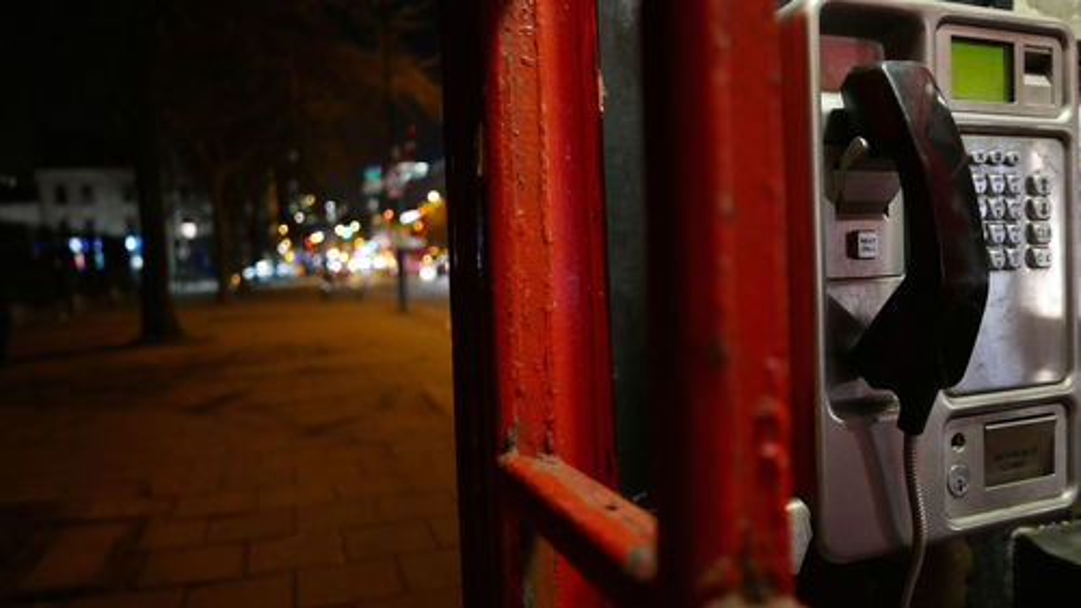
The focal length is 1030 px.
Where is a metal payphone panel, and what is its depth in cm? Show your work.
Pixel: (1021, 262)
Edges: (1019, 386), (1023, 137)
Span in the image = √((1023 − 1019)² + (386 − 137)²) = 249 px
Actual span ≈ 15.8 cm
Depth = focal length × actual span / span in the image = 1030 × 15.8 / 249 = 65.4 cm
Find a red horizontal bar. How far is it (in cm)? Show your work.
Pixel: (586, 524)
Edges: (504, 455), (651, 583)
Span in the image = √((651 − 504)² + (583 − 455)²) = 195 px
Actual span ≈ 8.5 cm
Depth = focal length × actual span / span in the image = 1030 × 8.5 / 195 = 44.9 cm
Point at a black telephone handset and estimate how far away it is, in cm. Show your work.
Pixel: (932, 230)
Edges: (906, 61), (919, 433)
Span in the image = √((919 − 906)² + (433 − 61)²) = 372 px
Actual span ≈ 20.6 cm
Depth = focal length × actual span / span in the image = 1030 × 20.6 / 372 = 57.0 cm
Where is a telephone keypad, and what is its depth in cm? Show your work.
Pixel: (1012, 208)
Edges: (995, 150), (1030, 267)
Span in the image = √((1030 − 995)² + (267 − 150)²) = 122 px
Actual span ≈ 7.7 cm
Depth = focal length × actual span / span in the image = 1030 × 7.7 / 122 = 65.0 cm
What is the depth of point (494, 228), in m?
0.533
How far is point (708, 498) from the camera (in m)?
0.356
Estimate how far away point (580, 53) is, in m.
0.597
